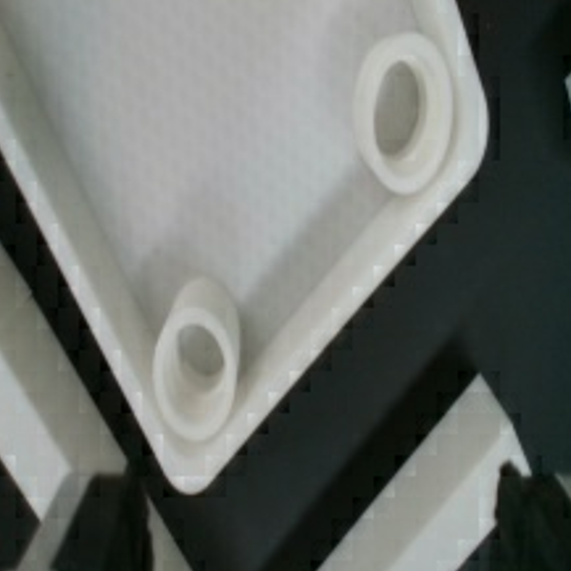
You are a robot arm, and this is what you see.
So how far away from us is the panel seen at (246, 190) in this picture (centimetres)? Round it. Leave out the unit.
18

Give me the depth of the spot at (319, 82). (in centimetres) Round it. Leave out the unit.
18

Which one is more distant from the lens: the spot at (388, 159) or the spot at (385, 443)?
spot at (385, 443)

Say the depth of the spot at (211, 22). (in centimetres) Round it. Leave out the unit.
17

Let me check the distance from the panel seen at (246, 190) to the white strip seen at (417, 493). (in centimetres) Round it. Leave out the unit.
11

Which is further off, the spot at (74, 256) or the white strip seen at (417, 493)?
white strip seen at (417, 493)

